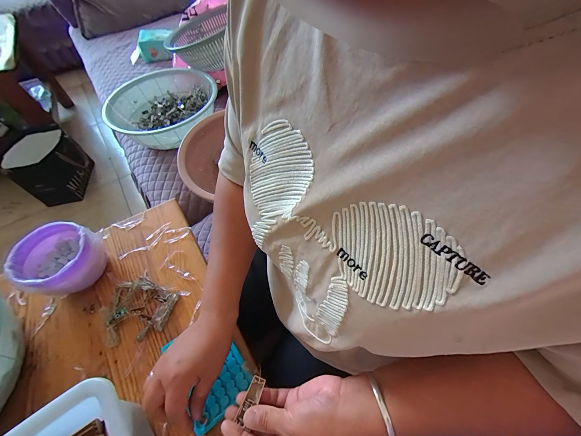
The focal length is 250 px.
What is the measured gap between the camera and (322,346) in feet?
0.90

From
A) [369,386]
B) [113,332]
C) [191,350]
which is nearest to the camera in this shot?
[369,386]

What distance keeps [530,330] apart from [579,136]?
112 millimetres

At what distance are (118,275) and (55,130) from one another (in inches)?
45.73

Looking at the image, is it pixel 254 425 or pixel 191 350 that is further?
pixel 191 350

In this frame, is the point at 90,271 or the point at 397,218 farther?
the point at 90,271

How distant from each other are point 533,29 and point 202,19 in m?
1.02

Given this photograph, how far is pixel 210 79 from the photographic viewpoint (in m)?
0.76

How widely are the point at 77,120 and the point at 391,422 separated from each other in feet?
7.24

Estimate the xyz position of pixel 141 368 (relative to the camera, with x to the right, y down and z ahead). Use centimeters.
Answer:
(-23.2, 23.3, 38.4)

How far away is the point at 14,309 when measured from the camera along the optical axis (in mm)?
429

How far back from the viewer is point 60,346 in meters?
0.41

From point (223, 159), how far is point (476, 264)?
32.9 centimetres

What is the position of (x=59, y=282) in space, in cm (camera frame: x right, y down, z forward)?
(-35.7, 10.0, 38.2)

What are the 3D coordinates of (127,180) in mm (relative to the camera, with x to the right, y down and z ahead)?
(-899, -205, 1361)

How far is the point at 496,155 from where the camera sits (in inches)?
4.74

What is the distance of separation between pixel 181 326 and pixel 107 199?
121.5 centimetres

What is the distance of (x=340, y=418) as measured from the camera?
0.24 metres

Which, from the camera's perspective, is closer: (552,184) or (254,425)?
(552,184)

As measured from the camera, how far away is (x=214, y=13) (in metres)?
0.84

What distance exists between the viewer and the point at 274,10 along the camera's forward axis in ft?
0.62

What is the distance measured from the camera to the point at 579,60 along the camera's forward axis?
9.5cm

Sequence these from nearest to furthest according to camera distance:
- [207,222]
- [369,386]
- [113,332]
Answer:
[369,386] → [113,332] → [207,222]
